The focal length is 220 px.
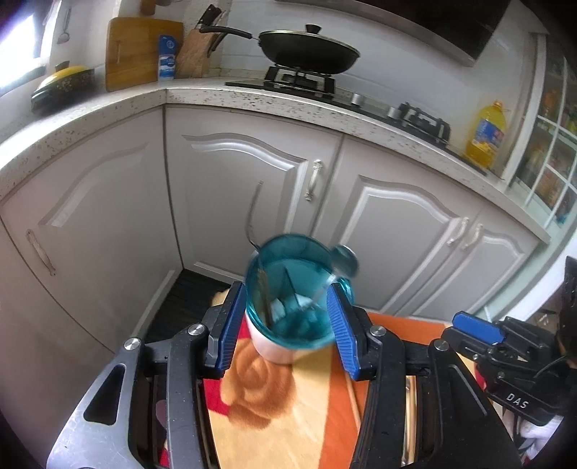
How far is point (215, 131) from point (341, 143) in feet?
0.952

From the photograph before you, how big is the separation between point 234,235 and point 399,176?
0.495 m

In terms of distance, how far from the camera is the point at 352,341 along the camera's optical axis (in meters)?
0.075

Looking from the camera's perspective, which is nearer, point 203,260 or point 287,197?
point 287,197

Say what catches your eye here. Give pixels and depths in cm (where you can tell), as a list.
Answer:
- metal spoon [343,261]: 23.4 cm
- wok [308,44]
- metal fork [250,218]: 61.6 cm

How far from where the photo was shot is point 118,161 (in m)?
0.361

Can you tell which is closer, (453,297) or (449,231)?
(449,231)

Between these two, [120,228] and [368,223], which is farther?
[368,223]

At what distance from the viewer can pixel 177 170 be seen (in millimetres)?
558

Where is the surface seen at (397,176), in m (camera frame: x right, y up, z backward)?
(0.258, 0.137, -0.453)

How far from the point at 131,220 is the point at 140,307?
30.8 cm

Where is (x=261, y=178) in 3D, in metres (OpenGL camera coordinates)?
(-0.058, 0.142, -0.530)

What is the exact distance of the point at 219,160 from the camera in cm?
51.7

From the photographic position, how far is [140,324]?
0.586 m

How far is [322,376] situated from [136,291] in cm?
58.9

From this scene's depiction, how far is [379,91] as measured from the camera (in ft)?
2.458

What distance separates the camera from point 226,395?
8.77 inches

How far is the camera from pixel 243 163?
51.2cm
